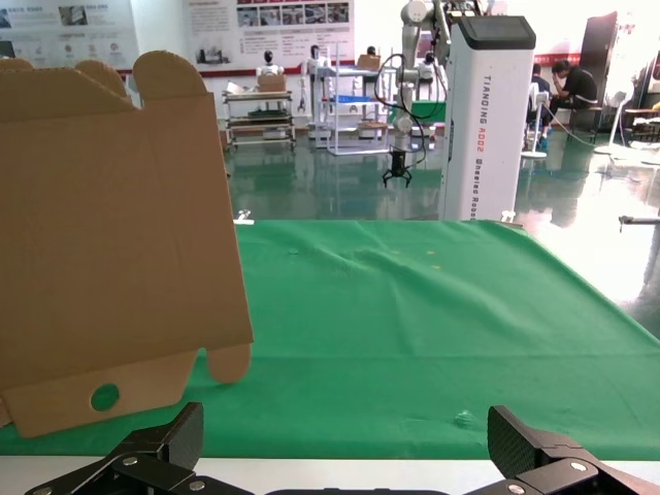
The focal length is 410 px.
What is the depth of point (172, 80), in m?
0.269
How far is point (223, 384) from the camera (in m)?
0.374
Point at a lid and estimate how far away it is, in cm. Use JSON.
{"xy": [114, 237], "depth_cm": 29.9}
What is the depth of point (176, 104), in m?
0.278
